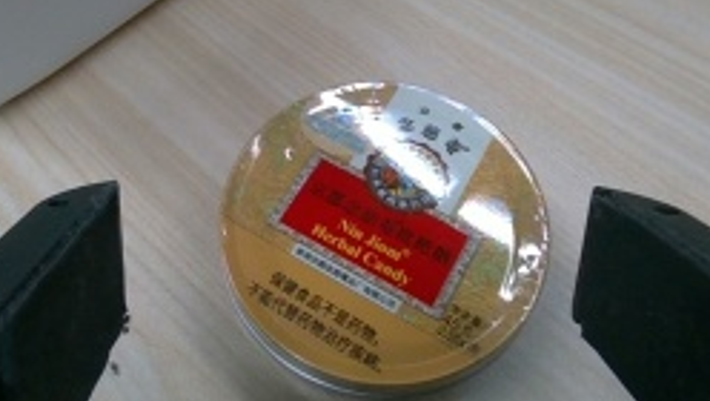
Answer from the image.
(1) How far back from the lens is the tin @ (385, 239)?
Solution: 13.1 cm.
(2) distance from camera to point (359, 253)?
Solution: 12.9 cm.
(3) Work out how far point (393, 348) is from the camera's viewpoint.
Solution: 12.1 cm.
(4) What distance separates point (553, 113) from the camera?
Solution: 17.6 cm.
